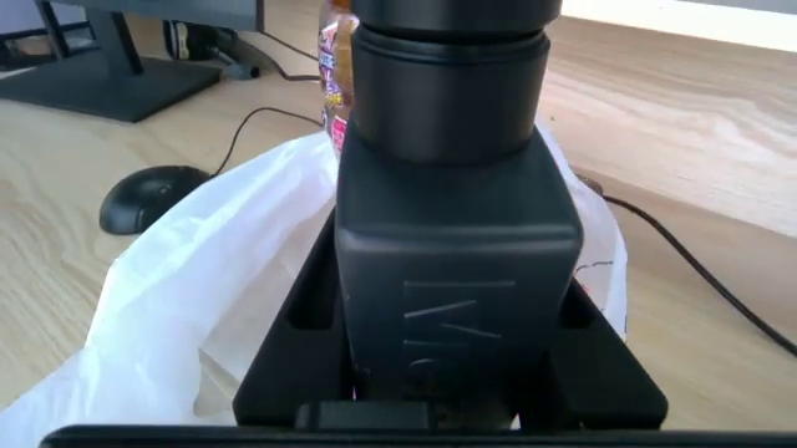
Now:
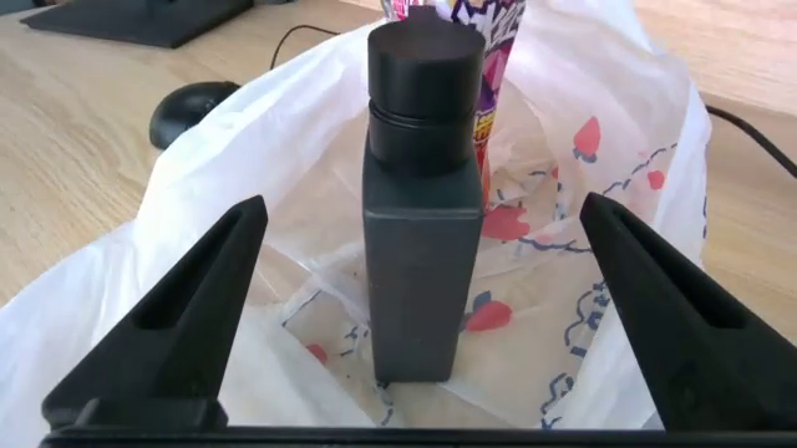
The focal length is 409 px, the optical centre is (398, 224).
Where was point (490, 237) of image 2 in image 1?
hidden
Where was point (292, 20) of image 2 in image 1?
[255, 99]
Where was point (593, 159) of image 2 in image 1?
hidden
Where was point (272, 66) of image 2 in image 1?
[231, 150]
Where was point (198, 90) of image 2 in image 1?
[156, 174]
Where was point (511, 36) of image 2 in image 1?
hidden
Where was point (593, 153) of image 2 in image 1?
hidden
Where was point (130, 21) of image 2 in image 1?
[91, 94]
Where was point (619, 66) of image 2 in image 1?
hidden
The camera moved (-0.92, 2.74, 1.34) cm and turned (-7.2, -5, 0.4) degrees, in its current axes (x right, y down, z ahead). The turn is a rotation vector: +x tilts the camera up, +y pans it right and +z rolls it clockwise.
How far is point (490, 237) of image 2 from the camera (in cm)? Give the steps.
In image 1: hidden, so can't triangulate
Depth ~ 23.7 cm
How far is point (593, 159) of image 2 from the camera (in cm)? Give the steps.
In image 1: hidden, so can't triangulate
Depth ~ 23.8 cm
